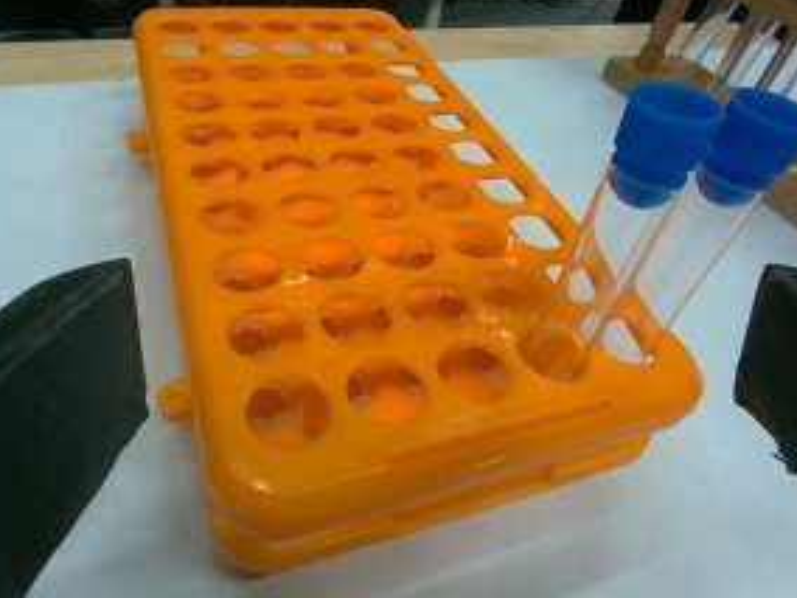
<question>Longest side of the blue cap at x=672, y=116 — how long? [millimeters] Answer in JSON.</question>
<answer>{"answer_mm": 23}</answer>
